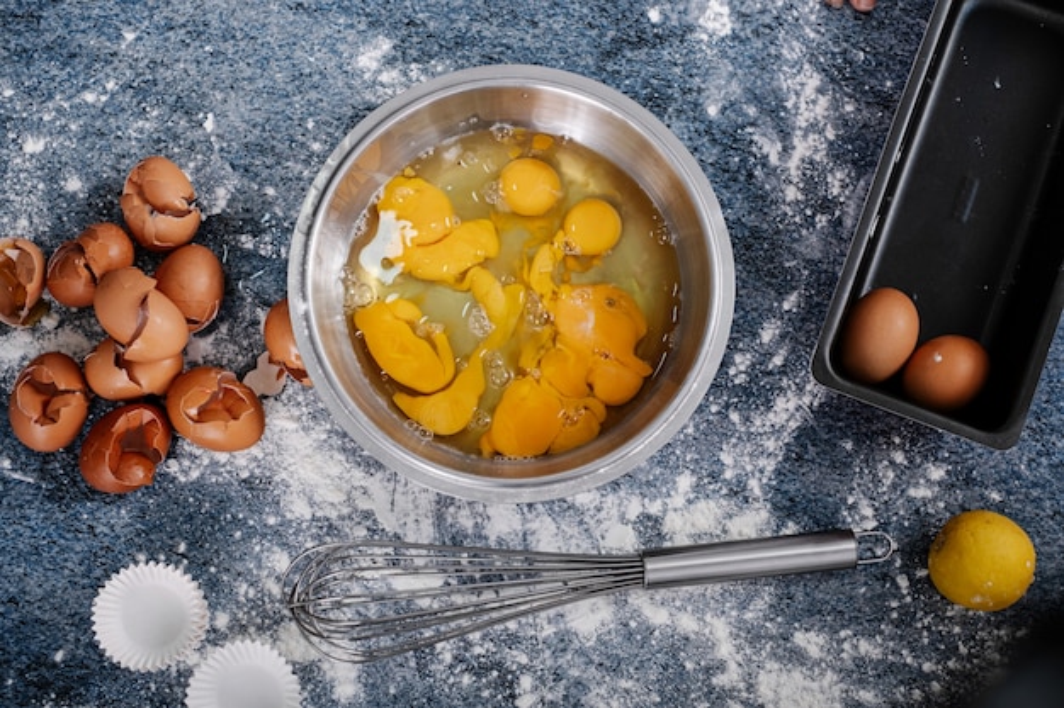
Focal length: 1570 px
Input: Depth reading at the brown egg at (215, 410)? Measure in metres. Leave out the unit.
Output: 0.855
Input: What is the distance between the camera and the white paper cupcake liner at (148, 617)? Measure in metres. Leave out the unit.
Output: 0.867
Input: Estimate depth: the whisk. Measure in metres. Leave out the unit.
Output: 0.862
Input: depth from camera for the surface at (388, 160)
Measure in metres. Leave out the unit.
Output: 0.859
